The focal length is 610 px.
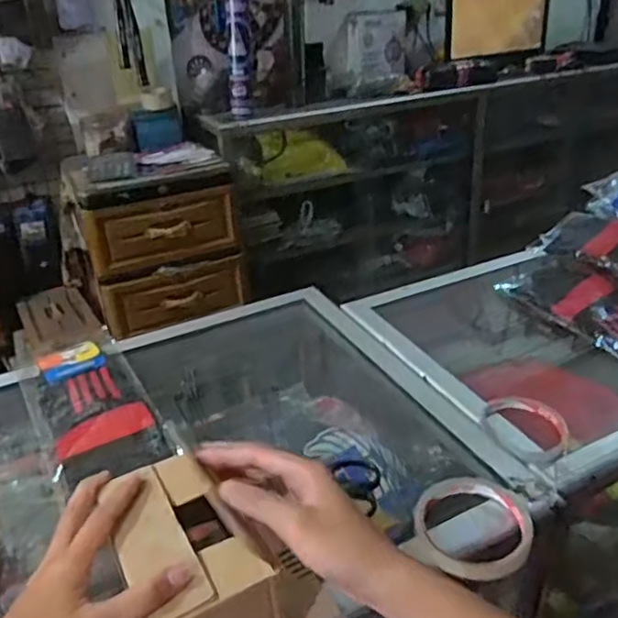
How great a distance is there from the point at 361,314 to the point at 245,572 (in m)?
0.466

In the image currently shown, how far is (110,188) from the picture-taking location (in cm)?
157.7

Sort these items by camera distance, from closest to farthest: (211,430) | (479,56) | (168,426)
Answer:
(168,426) → (211,430) → (479,56)

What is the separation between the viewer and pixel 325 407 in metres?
0.787

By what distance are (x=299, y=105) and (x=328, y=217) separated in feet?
1.269

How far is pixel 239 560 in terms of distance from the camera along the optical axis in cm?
37.7

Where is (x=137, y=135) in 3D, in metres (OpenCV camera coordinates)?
(-0.499, -0.504, 1.776)

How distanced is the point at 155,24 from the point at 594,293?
156.4cm

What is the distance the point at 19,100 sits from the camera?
5.598ft

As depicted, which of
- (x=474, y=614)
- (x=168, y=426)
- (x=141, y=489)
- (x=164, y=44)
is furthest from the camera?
(x=164, y=44)

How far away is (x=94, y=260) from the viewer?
1.641 m

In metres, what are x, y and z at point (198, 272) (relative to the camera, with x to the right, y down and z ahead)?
(-0.320, -0.105, 1.772)

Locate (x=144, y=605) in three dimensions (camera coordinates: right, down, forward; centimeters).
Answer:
(-9.1, 16.5, 34.0)

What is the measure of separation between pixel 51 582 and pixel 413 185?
81.65 inches

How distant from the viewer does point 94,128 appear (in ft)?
6.063

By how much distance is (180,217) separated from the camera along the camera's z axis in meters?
1.681

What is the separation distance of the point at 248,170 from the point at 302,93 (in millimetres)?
302

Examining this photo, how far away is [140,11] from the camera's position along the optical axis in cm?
174.4

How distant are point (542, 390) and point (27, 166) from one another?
5.271ft

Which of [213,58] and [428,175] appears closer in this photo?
[213,58]

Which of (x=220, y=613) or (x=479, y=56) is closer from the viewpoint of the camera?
(x=220, y=613)

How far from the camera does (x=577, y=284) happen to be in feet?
2.638

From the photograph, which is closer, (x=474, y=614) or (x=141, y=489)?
(x=474, y=614)
